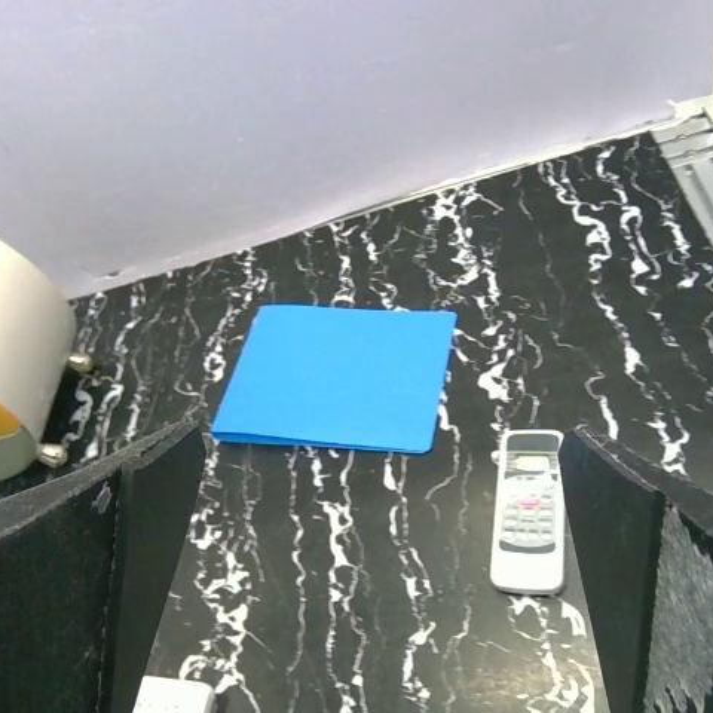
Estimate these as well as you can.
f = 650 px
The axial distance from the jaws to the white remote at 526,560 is 5 inches.
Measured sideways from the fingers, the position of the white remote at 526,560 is 4 inches right.
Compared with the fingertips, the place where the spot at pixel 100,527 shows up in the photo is lower.
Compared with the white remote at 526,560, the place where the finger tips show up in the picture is higher.
